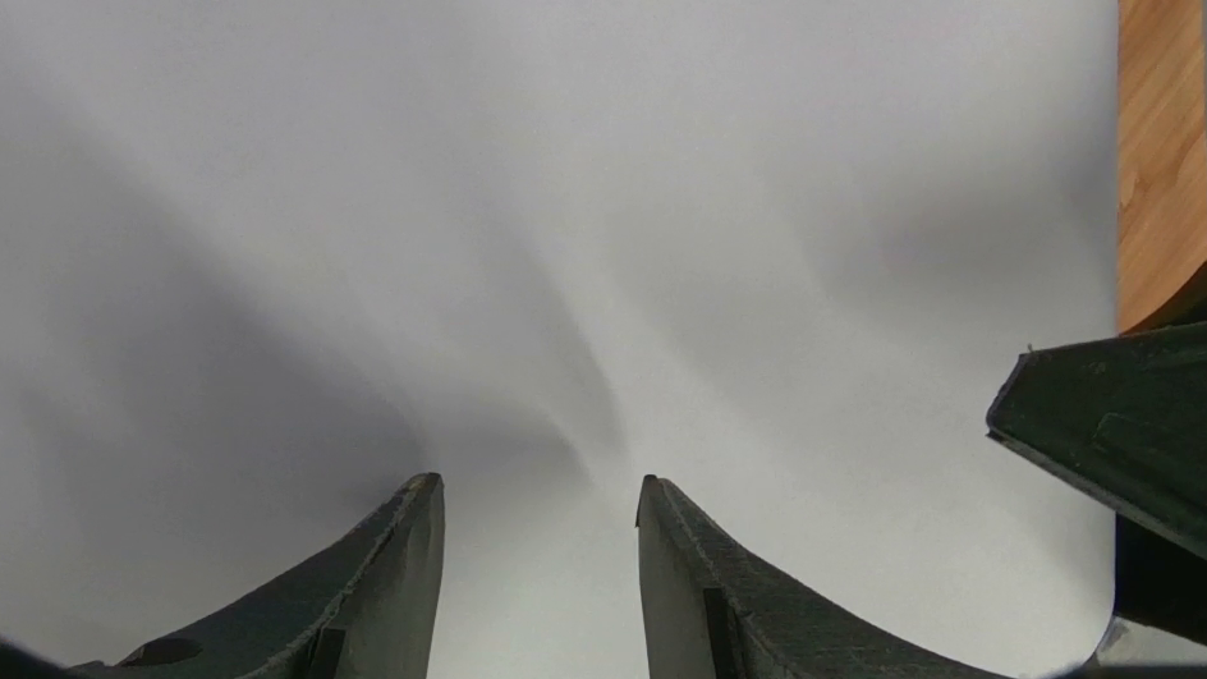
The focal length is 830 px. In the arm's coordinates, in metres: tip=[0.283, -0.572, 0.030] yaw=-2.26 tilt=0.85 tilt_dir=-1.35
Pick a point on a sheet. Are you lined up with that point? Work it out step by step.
Sheet: at (481, 156)
Going straight down, the gripper lands at: (501, 479)
Offset right in the image ≈ -0.006 m
Offset up in the image ≈ 0.059 m
Image right, in the arm's axes = (cos(yaw), sin(yaw)) = (cos(-2.26), sin(-2.26)) = (-0.636, -0.772)
Image up, in the arm's axes = (-sin(yaw), cos(yaw)) = (0.772, -0.636)
Move = offset right × image right + offset up × image up = -0.006 × (-0.636, -0.772) + 0.059 × (0.772, -0.636) = (0.049, -0.033) m
Target = tip + move = (0.283, -0.572) + (0.049, -0.033) = (0.332, -0.605) m
Distance to move = √(0.049² + (-0.033)²) = 0.059 m
Lined up (within 0.02 m)? 0.059 ≥ 0.02, so no
